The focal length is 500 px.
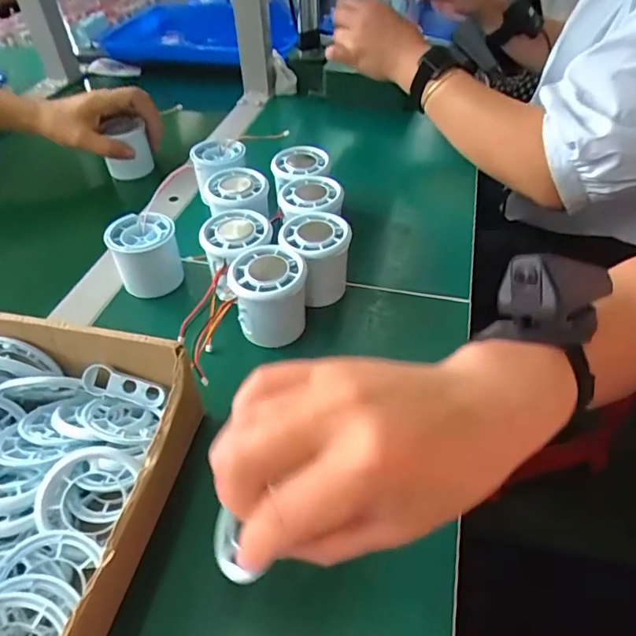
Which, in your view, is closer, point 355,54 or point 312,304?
point 312,304

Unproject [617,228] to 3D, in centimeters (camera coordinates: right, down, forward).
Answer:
(35.4, -10.6, 59.7)

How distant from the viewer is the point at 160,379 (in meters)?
0.32

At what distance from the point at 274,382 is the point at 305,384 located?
0.052 ft

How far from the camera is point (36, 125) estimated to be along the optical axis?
0.53m

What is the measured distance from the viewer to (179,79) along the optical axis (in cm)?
83.6

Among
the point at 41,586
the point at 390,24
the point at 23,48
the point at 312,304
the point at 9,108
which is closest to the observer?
the point at 41,586

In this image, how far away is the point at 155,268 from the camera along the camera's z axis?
16.46 inches

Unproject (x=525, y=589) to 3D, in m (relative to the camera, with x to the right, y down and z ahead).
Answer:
(0.192, 0.251, 0.467)

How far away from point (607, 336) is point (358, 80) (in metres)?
0.48

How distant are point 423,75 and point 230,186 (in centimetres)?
28.7

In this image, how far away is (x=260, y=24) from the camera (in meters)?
0.67

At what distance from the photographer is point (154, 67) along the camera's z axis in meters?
0.83

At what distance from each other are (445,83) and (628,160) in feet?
0.65

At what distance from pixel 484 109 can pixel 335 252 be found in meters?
0.29

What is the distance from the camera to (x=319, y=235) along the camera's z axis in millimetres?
403

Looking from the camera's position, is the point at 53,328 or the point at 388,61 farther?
the point at 388,61

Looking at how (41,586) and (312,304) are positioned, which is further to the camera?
(312,304)

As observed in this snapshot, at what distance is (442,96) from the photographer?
0.55 metres

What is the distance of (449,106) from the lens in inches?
21.89

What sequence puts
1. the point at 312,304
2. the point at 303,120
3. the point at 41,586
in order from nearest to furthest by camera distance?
the point at 41,586 → the point at 312,304 → the point at 303,120

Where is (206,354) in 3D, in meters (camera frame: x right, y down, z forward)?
(-0.085, 0.028, 0.383)

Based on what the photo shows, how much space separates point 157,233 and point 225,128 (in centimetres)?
38.7
